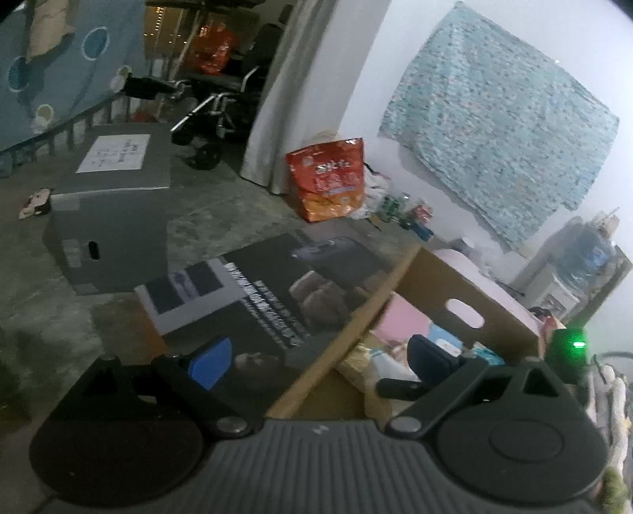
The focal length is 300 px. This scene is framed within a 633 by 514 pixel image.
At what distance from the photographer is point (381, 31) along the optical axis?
40.12 inches

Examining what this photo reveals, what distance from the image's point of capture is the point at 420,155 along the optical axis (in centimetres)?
165.9

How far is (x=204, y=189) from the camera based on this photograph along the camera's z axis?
1.389 meters

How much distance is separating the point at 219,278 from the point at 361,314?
282 millimetres

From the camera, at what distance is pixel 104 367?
0.236 feet

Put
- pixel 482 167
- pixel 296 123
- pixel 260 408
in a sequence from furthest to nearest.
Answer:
pixel 482 167 → pixel 296 123 → pixel 260 408

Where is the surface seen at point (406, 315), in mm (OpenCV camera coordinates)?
(139, 73, 457)

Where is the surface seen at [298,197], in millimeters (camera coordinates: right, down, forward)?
(-110, -370, 1474)

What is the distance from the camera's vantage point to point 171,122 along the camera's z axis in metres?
1.243

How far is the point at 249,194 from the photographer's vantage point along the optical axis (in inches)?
58.21

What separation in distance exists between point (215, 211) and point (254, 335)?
1016mm

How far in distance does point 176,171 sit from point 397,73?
4.587 feet

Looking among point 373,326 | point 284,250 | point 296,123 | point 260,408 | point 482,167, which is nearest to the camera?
point 260,408

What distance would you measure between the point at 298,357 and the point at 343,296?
170 millimetres

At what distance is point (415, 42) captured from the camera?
130.1 centimetres

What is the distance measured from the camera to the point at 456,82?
1.352m

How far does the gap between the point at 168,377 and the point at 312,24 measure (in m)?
1.513

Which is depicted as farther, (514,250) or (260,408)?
(514,250)

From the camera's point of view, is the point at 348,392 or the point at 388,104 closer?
the point at 348,392

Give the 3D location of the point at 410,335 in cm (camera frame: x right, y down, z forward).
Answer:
(13.9, 10.0, 43.2)

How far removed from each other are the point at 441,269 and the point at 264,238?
3.075ft

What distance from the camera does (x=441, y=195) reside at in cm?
174.3

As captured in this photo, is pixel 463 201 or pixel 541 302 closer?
pixel 541 302
